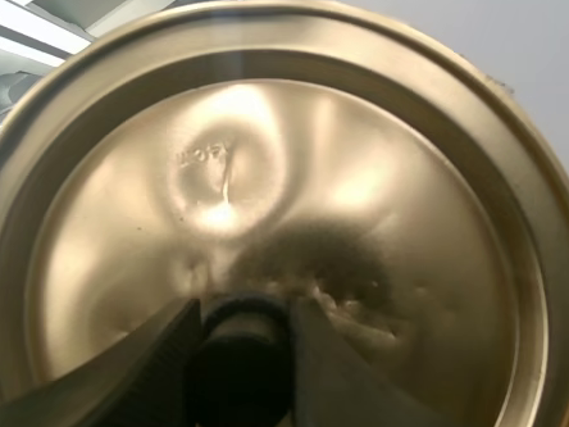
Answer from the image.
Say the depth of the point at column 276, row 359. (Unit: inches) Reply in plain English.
The distance from the camera to the point at column 276, row 359 is 4.4 in.
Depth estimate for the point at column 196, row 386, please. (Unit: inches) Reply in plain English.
From the viewpoint of this photo, the point at column 196, row 386 is 4.5 in away.
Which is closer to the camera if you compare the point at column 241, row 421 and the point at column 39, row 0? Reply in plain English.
Of the point at column 241, row 421 and the point at column 39, row 0, the shallower in depth is the point at column 241, row 421.
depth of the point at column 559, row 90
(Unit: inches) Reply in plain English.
Measured from the camera, the point at column 559, row 90 is 11.9 in away.
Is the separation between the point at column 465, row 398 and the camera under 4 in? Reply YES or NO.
NO.
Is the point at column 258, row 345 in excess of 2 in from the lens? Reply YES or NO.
YES.
